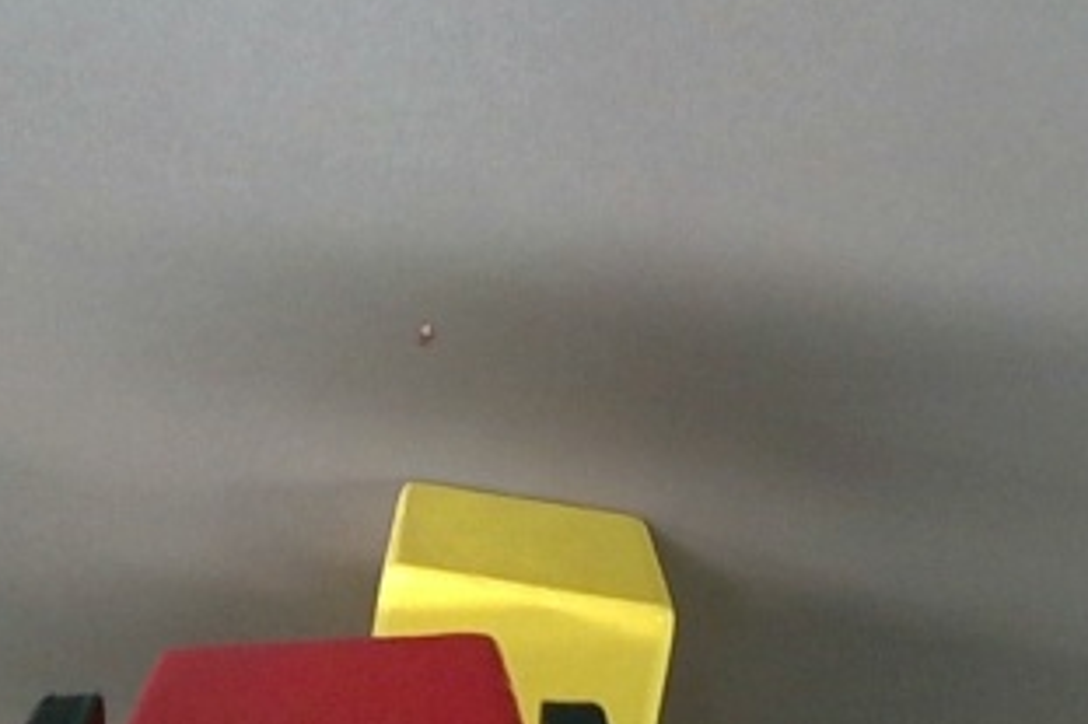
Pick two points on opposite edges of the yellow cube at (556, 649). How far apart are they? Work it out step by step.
Real span ≈ 5.1 cm
Opposite edges: (371, 618), (668, 668)
Span in pixels = √((668 - 371)² + (668 - 618)²) = 301 px
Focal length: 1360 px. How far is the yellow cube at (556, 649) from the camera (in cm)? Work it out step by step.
Distance from the camera = focal length × real span / span in pixels = 1360 × 5.1 / 301 = 23.0 cm
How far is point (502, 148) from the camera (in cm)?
26.3
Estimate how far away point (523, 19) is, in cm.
25.9
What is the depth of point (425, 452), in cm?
27.2
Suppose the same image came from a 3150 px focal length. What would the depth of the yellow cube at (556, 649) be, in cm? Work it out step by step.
Distance from the camera = focal length × real span / span in pixels = 3150 × 5.1 / 301 = 53.4 cm
